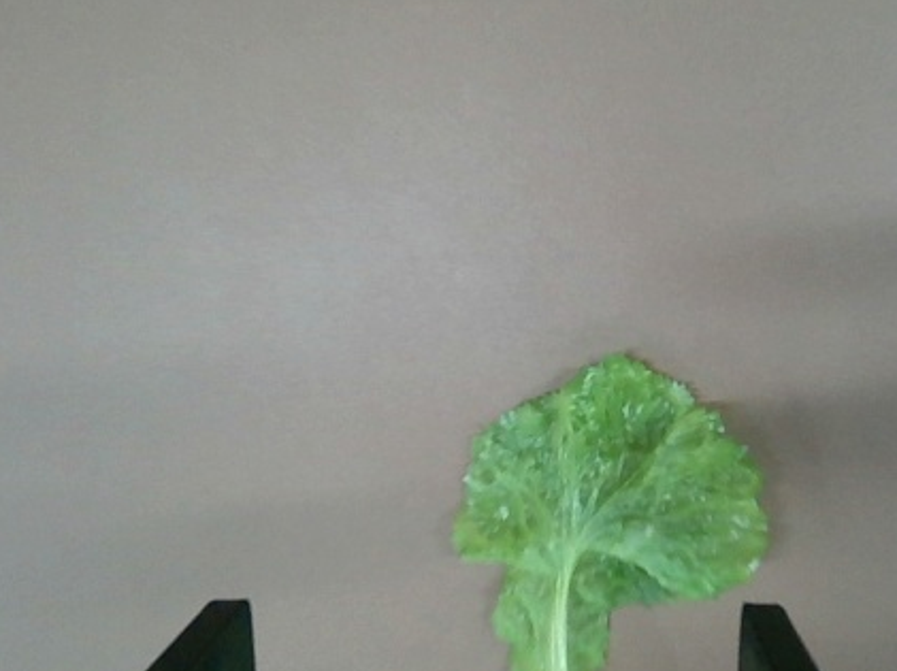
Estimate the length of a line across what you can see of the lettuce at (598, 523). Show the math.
Real span ≈ 13.8 cm
Endpoints: (497, 634), (704, 407)
Apparent span = √((704 - 497)² + (634 - 407)²) = 307 px
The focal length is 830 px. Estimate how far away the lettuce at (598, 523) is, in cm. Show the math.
Depth = focal length · real span / apparent span = 830 · 13.8 / 307 = 37.3 cm
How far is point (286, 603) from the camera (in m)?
0.38
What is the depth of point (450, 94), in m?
0.35
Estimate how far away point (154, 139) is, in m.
0.37
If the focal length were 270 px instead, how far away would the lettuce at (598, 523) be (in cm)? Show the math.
Depth = focal length · real span / apparent span = 270 · 13.8 / 307 = 12.1 cm
